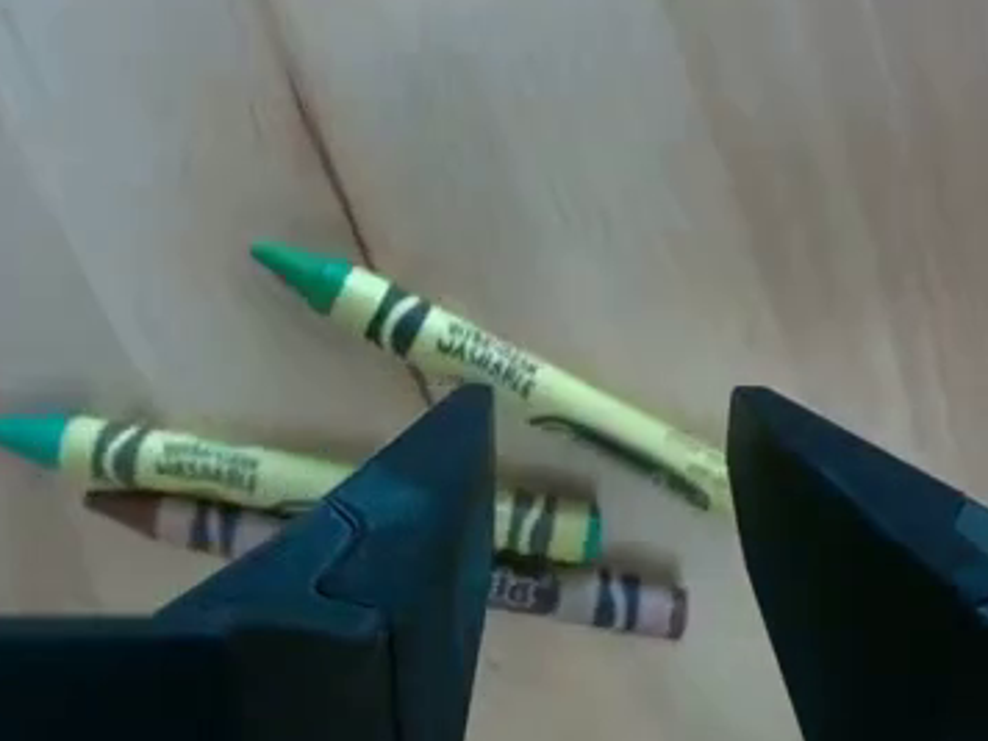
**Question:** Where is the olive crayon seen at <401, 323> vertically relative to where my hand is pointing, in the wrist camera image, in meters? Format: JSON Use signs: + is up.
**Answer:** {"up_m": 0.006}

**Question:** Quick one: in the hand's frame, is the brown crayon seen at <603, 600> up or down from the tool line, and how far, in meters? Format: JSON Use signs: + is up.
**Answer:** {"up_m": -0.038}

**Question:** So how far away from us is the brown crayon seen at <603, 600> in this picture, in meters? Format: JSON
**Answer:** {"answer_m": 0.138}

